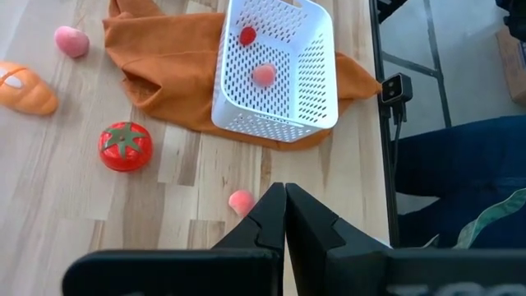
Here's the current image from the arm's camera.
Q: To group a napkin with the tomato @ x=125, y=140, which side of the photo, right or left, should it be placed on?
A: left
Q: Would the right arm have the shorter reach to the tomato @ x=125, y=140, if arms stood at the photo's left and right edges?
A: no
